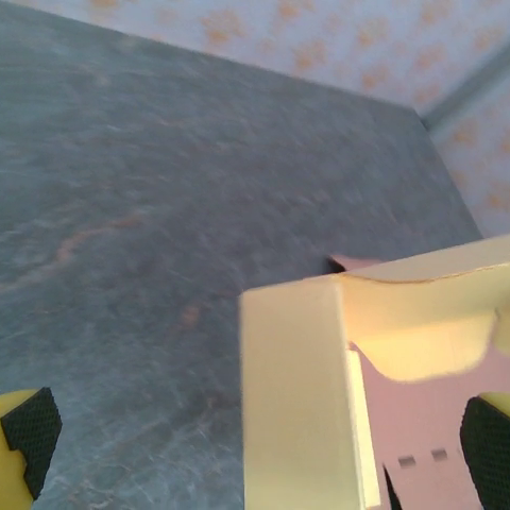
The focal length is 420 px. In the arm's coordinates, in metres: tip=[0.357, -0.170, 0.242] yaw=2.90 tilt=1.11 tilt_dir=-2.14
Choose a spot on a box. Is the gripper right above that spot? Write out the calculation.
Box: at (292, 405)
Where the gripper would land: (65, 478)
Error right in the picture ≈ 0.043 m
Error up in the picture ≈ 0.015 m
Picture right, in the arm's axes = (cos(yaw), sin(yaw)) = (cos(2.90), sin(2.90)) = (-0.971, 0.239)
Picture up, in the arm's axes = (-sin(yaw), cos(yaw)) = (-0.239, -0.971)
Move = error right * picture right + error up * picture up = 0.043 * (-0.971, 0.239) + 0.015 * (-0.239, -0.971) = (-0.045, -0.004) m
Goal = tip + move = (0.357, -0.170) + (-0.045, -0.004) = (0.312, -0.174) m
Length of the move = sqrt((-0.045)^2 + (-0.004)^2) = 0.045 m
Lined up (within 0.02 m)? 0.045 >= 0.02, so no
